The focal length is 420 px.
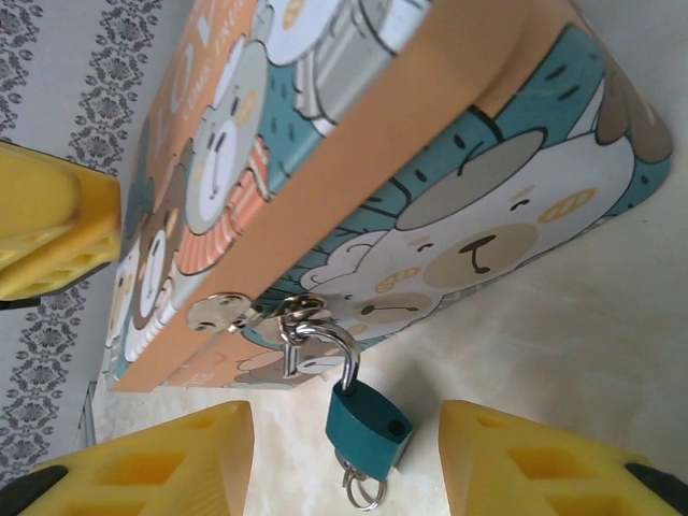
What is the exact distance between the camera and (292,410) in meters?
0.182

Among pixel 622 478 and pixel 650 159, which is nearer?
pixel 622 478

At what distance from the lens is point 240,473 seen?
0.083 m

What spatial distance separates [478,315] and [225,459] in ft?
0.245

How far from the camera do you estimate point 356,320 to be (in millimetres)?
125

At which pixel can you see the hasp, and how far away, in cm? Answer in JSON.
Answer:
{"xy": [231, 312], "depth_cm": 10.1}

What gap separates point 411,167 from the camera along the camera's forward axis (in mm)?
70

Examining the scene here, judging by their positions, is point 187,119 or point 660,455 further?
point 187,119

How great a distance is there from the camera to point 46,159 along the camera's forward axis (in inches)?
5.73

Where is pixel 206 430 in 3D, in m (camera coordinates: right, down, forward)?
(-0.025, 0.030, 0.075)

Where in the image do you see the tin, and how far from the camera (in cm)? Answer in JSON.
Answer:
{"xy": [473, 161], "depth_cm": 7.0}

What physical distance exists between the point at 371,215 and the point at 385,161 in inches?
0.67

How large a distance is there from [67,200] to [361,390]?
0.100m

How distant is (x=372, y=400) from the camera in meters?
0.122

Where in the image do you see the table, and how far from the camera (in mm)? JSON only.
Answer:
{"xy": [613, 355], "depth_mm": 88}

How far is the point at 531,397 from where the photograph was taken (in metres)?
0.100

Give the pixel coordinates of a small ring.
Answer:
(363,491)

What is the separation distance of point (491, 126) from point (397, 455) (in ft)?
0.300

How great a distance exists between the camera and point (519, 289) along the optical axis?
10.8 cm

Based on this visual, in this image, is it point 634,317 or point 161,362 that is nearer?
point 634,317

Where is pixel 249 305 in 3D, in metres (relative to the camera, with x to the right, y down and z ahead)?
(-0.023, 0.010, 0.101)

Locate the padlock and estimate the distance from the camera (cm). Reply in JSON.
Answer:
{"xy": [371, 430], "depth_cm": 11.4}
